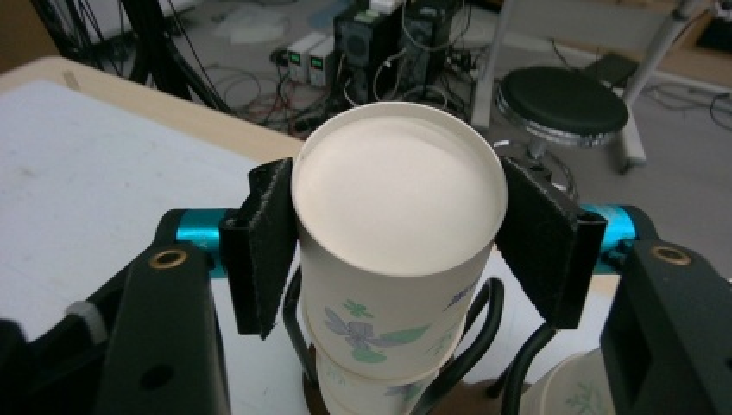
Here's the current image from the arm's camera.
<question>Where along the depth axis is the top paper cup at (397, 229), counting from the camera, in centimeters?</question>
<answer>Around 9.0 cm.</answer>
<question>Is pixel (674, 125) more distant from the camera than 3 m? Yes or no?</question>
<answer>No.</answer>
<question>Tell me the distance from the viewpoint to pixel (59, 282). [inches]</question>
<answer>Around 12.1 in.</answer>
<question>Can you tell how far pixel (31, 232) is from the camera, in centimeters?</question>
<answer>Around 34.0 cm.</answer>
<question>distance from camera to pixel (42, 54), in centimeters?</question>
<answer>Around 160.8 cm.</answer>
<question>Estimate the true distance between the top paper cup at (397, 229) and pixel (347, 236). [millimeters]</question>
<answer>Around 12 mm.</answer>
